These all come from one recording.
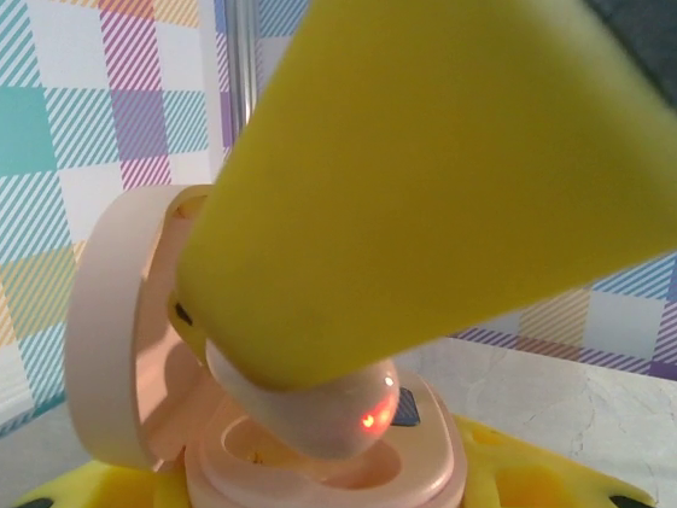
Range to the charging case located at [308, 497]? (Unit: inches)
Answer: 2.1 inches.
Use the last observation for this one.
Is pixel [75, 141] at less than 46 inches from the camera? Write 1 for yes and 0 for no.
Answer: 1
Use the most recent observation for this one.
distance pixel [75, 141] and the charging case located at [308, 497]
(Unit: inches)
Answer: 23.8 inches.
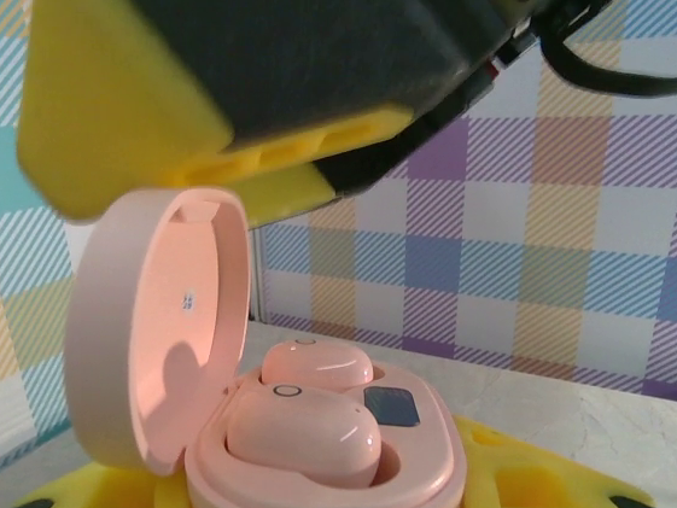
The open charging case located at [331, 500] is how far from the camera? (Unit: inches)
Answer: 2.1 inches.
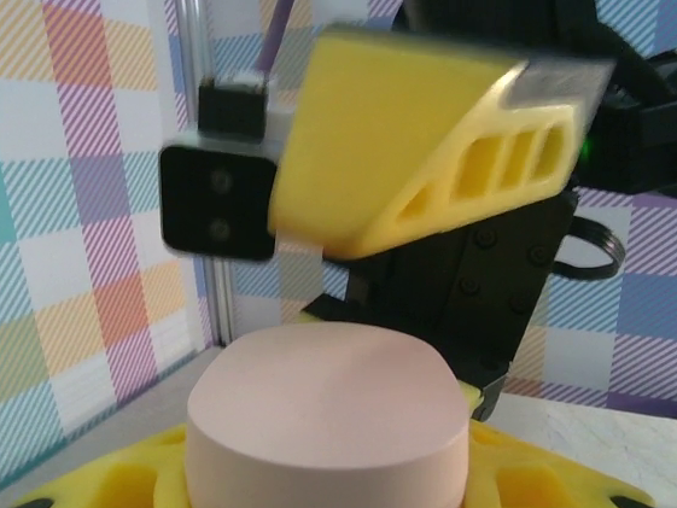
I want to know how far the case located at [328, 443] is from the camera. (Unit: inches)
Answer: 2.0 inches.
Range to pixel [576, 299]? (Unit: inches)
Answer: 26.3 inches.
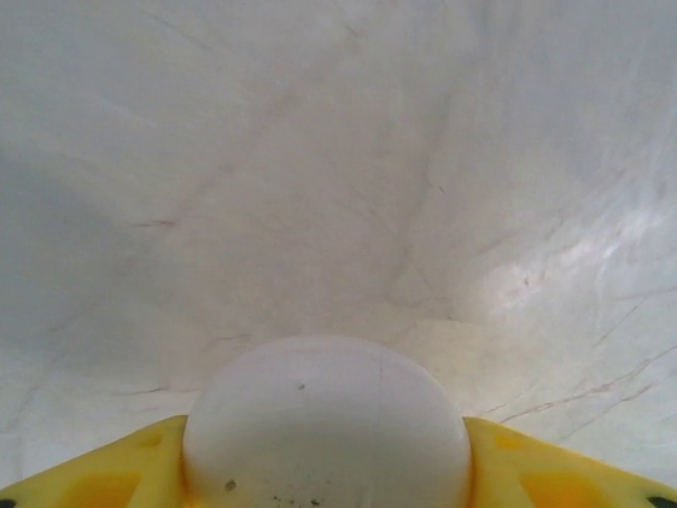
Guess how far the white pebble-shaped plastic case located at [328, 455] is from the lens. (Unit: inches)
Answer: 2.8 inches.
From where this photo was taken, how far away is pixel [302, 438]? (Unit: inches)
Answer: 2.8 inches.
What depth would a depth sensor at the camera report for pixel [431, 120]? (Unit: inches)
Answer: 3.6 inches.
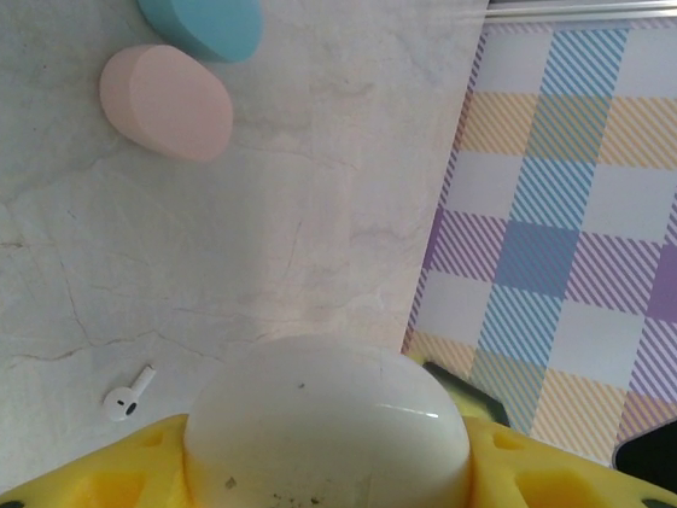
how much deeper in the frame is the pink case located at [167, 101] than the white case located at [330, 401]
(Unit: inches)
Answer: 4.8 inches.
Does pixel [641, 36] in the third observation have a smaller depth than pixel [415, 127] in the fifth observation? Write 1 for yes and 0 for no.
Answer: 0
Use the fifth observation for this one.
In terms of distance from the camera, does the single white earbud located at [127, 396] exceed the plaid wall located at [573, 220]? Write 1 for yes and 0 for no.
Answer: 0
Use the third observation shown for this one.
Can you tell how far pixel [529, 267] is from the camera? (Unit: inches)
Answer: 5.3 inches.
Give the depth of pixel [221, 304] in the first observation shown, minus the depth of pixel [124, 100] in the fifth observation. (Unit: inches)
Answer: -5.6 inches.
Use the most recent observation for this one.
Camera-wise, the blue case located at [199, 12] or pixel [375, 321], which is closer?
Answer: The blue case located at [199, 12].
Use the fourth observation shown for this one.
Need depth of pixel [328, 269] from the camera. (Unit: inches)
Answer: 3.9 inches.
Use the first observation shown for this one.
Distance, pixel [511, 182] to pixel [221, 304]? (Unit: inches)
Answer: 0.9 inches.
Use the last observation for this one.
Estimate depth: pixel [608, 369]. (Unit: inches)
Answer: 22.1 inches.
